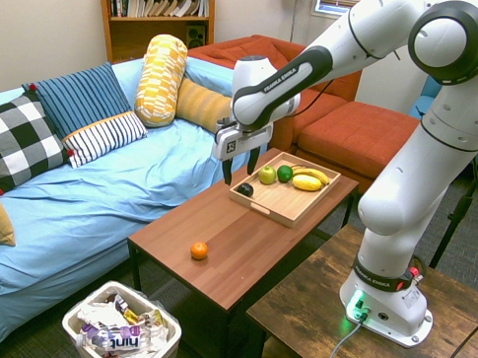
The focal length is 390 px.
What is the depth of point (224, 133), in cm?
100.1
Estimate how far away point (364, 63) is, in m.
0.748
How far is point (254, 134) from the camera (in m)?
1.074
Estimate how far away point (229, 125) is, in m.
1.005
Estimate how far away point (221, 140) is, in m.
1.000
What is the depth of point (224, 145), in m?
1.007
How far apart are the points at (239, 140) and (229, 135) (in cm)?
5.3
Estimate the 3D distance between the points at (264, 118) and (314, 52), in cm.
17.3
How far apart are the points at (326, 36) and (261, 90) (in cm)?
16.1
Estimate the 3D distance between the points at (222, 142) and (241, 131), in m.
0.070
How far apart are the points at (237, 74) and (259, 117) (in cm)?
16.2
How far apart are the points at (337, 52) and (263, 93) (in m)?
0.165
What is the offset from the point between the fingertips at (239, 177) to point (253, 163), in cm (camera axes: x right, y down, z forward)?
4.3, -4.0, -0.4
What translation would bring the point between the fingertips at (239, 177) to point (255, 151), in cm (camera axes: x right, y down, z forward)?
4.6, -7.3, -2.5
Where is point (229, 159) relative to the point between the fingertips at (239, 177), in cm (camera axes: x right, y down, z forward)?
-3.4, -4.5, -8.7
